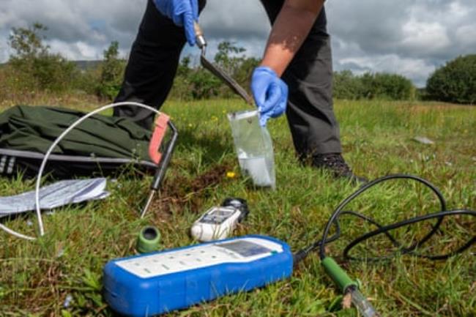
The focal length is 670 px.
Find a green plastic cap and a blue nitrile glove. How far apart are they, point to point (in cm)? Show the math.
Green plastic cap: at (337, 274), depth ≈ 122.5 cm
Blue nitrile glove: at (269, 94), depth ≈ 171.2 cm
Gap in the image plane ≈ 39.2 cm
Depth gap = 171.2 - 122.5 = 48.7 cm
Distance = sqrt(gap in the image plane^2 + depth gap^2) = sqrt(39.2^2 + 48.7^2) = 62.5 cm
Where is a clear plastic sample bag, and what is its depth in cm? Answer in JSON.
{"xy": [253, 148], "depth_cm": 166.6}
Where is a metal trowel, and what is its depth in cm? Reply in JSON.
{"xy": [217, 69], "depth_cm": 182.3}
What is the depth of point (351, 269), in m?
1.330
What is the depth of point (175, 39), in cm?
216.3
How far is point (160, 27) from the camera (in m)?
2.129
